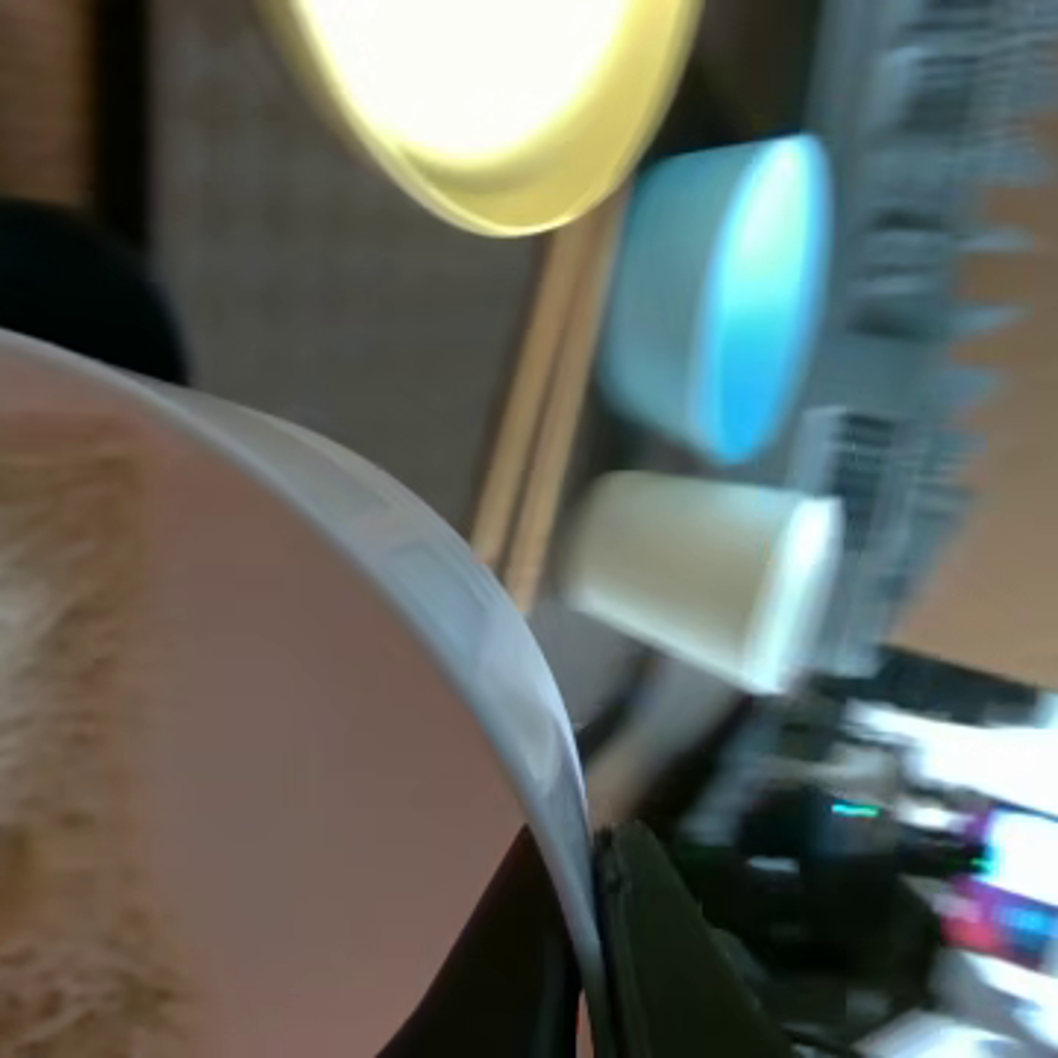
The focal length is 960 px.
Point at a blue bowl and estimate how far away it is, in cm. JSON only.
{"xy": [724, 260], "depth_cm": 30.4}
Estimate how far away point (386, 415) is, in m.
0.253
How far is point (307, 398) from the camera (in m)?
0.224
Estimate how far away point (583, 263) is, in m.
0.325
